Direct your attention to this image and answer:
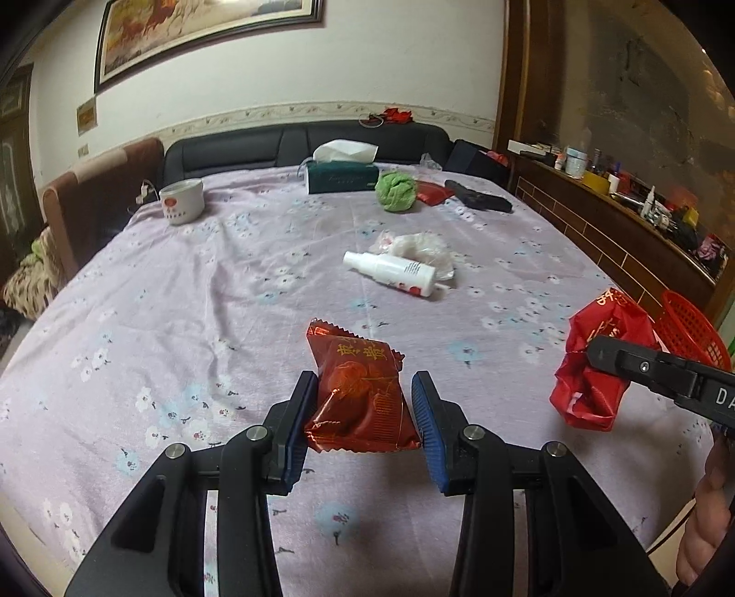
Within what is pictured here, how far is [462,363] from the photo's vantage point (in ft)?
0.71

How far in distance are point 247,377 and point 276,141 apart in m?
1.58

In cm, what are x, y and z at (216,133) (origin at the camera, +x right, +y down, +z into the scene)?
(-95.2, -109.8, 136.9)

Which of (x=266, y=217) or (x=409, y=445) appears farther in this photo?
(x=266, y=217)

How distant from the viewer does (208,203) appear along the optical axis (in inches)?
18.64

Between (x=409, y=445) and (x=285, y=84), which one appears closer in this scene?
(x=409, y=445)

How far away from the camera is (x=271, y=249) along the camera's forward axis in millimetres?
343

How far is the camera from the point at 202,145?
1331 millimetres

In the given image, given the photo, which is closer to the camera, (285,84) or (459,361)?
(459,361)

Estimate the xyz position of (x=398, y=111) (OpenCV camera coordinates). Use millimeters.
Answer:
(207, -1222, 1466)

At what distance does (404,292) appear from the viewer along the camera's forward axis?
0.29 meters

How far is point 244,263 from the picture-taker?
1.020 ft

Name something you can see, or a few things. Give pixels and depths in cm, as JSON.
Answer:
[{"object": "foil snack packet", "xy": [361, 399], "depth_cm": 9.8}, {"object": "bed", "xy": [183, 321], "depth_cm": 22.9}]

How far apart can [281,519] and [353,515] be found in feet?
0.13

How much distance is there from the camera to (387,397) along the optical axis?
101mm

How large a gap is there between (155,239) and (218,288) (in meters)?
0.23

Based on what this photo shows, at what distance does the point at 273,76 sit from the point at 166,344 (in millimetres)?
1873

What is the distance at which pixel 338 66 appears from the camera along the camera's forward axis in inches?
50.17
